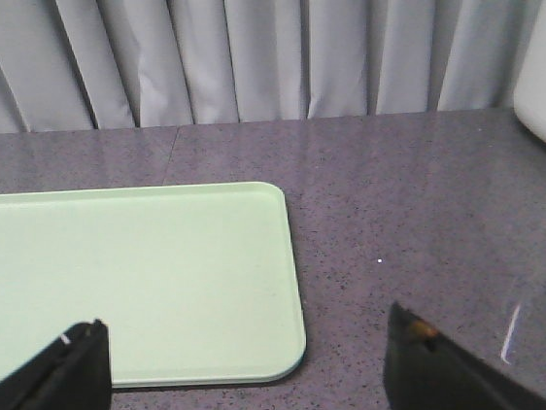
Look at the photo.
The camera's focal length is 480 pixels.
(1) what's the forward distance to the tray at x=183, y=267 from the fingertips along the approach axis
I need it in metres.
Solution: 0.304
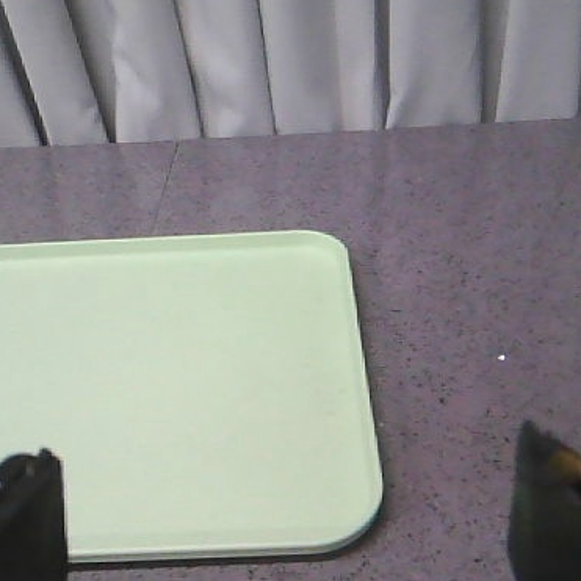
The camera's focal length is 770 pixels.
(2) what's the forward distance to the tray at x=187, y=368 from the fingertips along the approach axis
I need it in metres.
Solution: 0.304
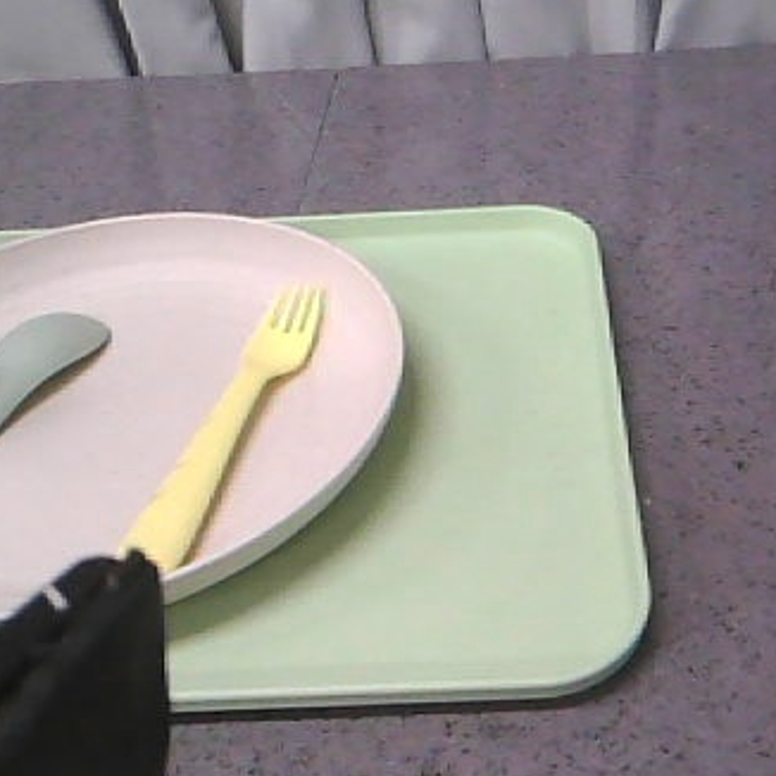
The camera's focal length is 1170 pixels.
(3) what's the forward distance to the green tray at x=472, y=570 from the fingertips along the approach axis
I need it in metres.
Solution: 0.227
